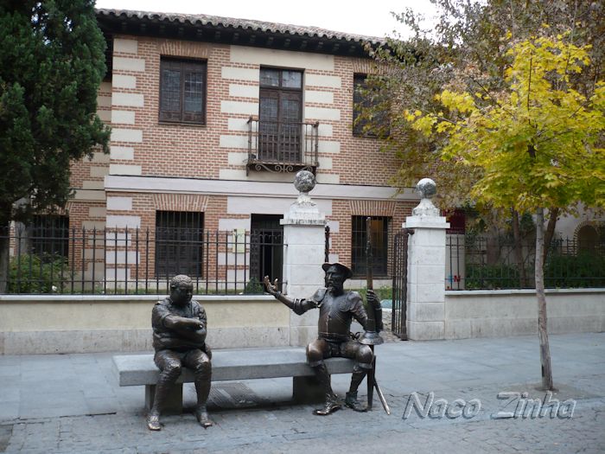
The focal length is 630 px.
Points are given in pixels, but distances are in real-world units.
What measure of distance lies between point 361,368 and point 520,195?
2.95 metres

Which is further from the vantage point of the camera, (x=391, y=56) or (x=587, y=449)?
(x=391, y=56)

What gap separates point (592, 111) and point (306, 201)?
15.2 ft

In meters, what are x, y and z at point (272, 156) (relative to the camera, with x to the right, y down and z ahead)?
(-0.75, -1.79, 15.86)

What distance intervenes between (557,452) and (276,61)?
41.5ft

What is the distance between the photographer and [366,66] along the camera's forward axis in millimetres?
16641

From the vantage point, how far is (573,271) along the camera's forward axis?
12.8 meters

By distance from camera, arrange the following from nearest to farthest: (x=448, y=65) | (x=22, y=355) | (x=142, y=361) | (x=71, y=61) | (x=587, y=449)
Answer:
1. (x=587, y=449)
2. (x=142, y=361)
3. (x=22, y=355)
4. (x=71, y=61)
5. (x=448, y=65)

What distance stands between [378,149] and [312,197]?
2.36 metres

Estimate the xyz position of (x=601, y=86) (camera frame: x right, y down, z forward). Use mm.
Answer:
(3631, -1702, 7625)

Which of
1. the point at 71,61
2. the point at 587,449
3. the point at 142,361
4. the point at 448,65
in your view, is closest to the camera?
the point at 587,449

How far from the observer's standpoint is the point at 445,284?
11430 mm

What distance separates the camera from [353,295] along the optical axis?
6.62 metres

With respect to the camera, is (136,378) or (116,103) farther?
(116,103)

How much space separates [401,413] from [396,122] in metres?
9.86

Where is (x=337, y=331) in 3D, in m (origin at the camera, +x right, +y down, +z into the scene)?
(0.37, 1.10, 6.62)

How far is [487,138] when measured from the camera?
24.4ft

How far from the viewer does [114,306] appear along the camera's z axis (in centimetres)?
950

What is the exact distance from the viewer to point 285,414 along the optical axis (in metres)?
6.33

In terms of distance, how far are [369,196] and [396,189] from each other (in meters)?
0.82

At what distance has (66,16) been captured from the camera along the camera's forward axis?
11500 mm

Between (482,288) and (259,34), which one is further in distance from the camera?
(259,34)

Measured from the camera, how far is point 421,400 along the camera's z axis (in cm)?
695
